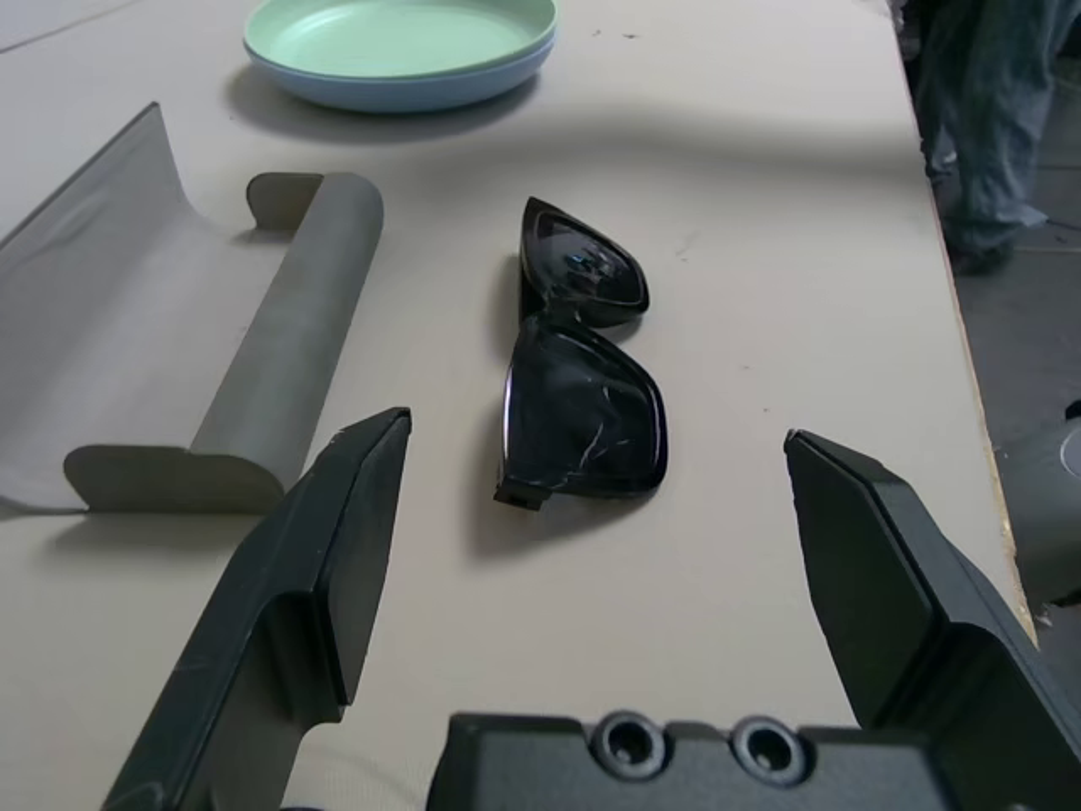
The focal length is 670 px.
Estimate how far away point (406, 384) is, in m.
0.223
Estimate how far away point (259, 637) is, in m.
0.075
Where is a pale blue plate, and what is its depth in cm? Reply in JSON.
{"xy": [392, 85], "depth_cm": 34.1}
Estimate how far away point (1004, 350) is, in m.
1.295
